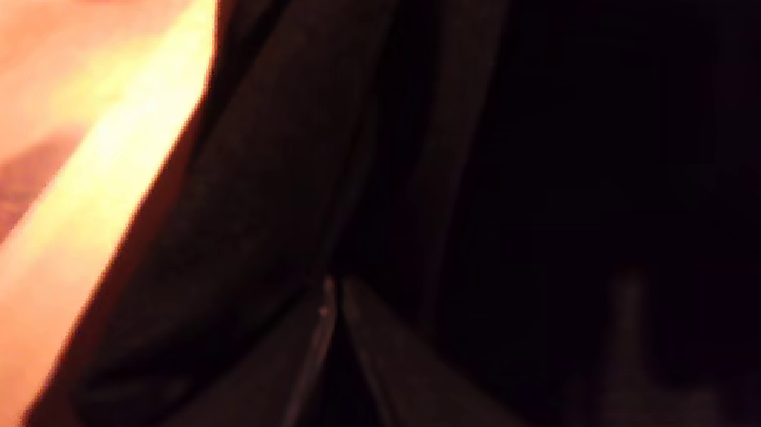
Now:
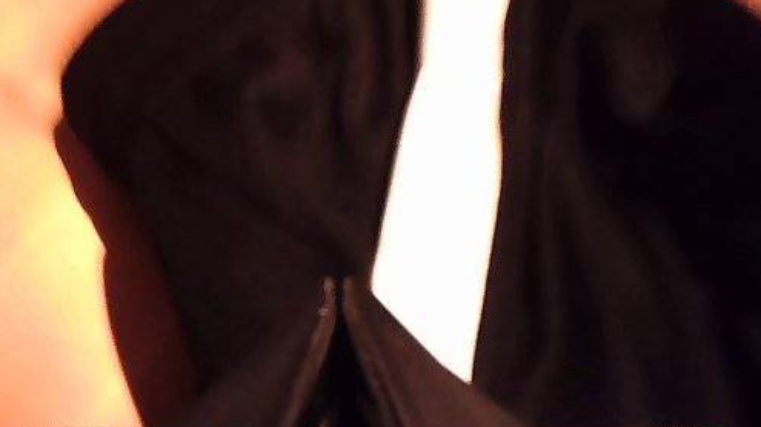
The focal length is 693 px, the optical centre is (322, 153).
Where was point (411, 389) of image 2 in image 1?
on the gripper
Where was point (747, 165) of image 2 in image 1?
out of view
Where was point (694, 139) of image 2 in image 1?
out of view
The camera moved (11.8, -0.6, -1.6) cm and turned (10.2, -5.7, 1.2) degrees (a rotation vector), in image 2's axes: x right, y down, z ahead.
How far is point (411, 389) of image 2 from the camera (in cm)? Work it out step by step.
In image 1: it moves with the camera, so can't triangulate
Estimated depth: about 8.9 cm
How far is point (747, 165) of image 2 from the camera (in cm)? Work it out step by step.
In image 1: out of view, so can't triangulate
Estimated depth: about 27.3 cm
